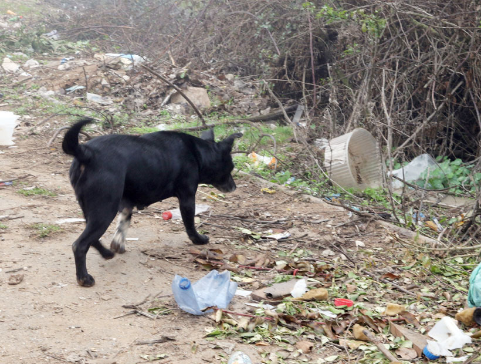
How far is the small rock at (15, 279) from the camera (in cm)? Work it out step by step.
Edges: (7, 281), (24, 278)
True span ≈ 11.9 cm
Span in pixels = √((24 - 7)² + (281 - 278)²) = 17 px
Focal length ≈ 510 px
Distance = focal length · true span / span in pixels = 510 · 11.9 / 17 = 357.0 cm
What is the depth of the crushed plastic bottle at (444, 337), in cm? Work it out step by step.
Edges: (425, 356), (457, 326)
True span ≈ 28.0 cm
Span in pixels = √((457 - 425)² + (356 - 326)²) = 44 px
Distance = focal length · true span / span in pixels = 510 · 28.0 / 44 = 324.5 cm
